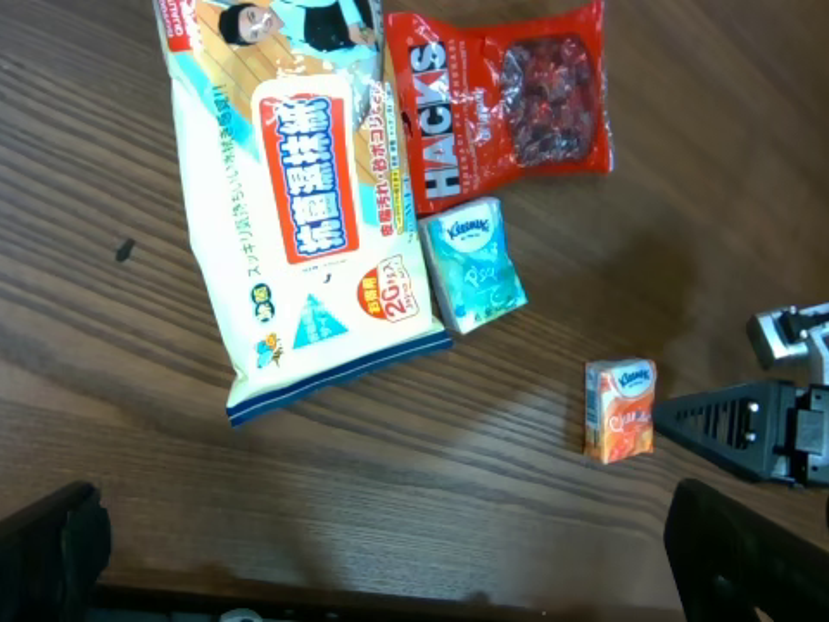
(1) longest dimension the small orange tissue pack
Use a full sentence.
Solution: The true length of the small orange tissue pack, not its pixel size, is 3.0 inches.
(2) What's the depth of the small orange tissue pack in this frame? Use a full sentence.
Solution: The small orange tissue pack has a depth from the camera of 16.4 inches.
